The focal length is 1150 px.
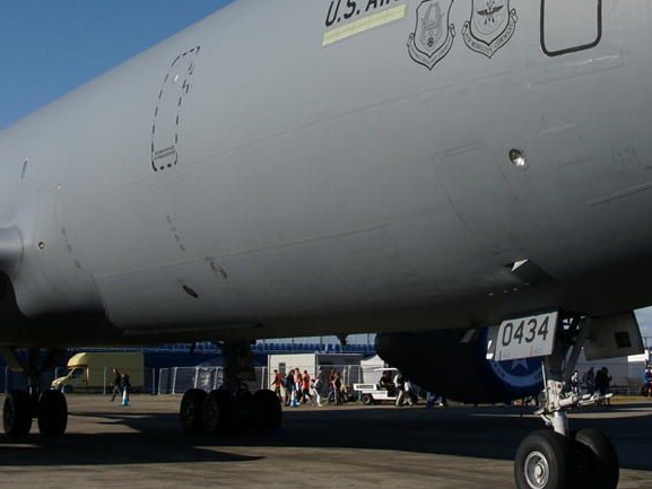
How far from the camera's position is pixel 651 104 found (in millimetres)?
7542

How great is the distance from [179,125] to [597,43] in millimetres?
5929

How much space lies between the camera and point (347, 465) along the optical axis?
15.0m

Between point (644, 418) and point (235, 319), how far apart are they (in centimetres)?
2025

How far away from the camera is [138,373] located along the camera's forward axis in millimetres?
72137

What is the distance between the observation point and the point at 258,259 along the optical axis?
11611 millimetres

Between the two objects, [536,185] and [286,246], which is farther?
[286,246]

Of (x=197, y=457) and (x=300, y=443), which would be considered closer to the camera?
(x=197, y=457)

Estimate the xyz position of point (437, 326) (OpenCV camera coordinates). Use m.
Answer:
(1.11, 0.81, 11.36)

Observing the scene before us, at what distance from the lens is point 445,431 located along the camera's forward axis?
23.8 meters

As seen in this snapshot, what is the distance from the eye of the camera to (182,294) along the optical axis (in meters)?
13.6

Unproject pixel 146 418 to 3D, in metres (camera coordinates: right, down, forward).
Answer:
(-4.43, 4.34, 30.13)

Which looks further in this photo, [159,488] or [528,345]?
[159,488]

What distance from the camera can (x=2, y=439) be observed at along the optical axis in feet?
67.5

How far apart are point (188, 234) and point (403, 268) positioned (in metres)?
3.39

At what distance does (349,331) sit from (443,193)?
11.6 ft

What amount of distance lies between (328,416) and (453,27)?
999 inches

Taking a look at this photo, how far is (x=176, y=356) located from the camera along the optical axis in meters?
82.5

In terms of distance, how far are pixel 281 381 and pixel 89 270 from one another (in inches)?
1621

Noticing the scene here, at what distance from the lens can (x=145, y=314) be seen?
14861 millimetres

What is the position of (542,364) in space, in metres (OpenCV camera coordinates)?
(1.84, 1.02, 9.71)

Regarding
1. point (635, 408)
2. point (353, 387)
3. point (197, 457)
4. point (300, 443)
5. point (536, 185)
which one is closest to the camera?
point (536, 185)

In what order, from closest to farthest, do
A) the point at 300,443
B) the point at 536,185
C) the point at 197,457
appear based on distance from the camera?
the point at 536,185 < the point at 197,457 < the point at 300,443
